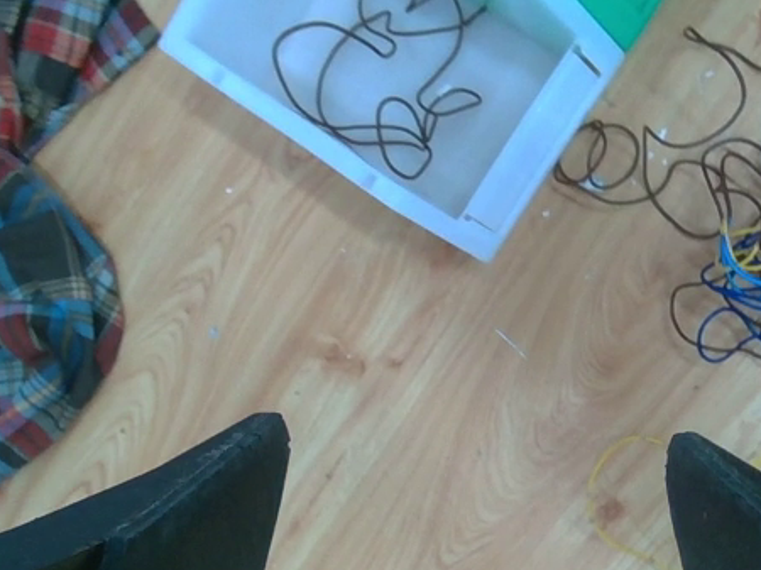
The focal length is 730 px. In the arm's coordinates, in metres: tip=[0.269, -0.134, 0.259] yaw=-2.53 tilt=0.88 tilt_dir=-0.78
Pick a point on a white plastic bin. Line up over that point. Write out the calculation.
White plastic bin: at (542, 97)
Going straight down, the gripper lands at: (579, 375)
Gap right in the picture ~ -0.016 m
Gap up in the picture ~ 0.132 m
Picture right, in the arm's axes = (cos(yaw), sin(yaw)) = (cos(-2.53), sin(-2.53)) = (-0.819, -0.574)
Picture up, in the arm's axes = (-sin(yaw), cos(yaw)) = (0.574, -0.819)
Move = gap right * picture right + gap up * picture up = -0.016 * (-0.819, -0.574) + 0.132 * (0.574, -0.819) = (0.089, -0.099) m
New position = tip + move = (0.269, -0.134) + (0.089, -0.099) = (0.358, -0.233) m
Length of the move = sqrt(0.089**2 + (-0.099)**2) = 0.133 m
Lined up already (within 0.02 m)? 0.133 >= 0.02, so no
